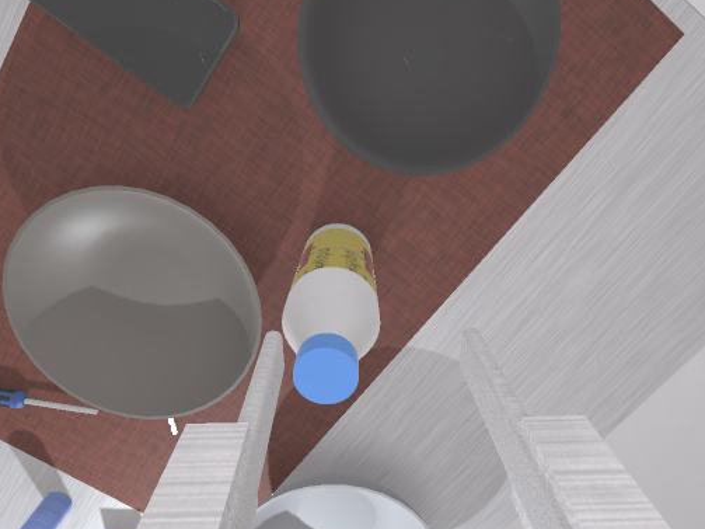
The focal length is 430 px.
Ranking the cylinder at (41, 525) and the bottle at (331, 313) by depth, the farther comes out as the cylinder.
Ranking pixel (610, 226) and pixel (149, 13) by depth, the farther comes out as pixel (610, 226).
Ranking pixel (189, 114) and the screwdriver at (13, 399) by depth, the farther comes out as the screwdriver at (13, 399).
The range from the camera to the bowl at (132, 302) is 36 cm.
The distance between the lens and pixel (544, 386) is 39 cm.
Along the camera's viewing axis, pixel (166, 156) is 32 cm out.
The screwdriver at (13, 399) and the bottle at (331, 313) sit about 35 cm from each other.
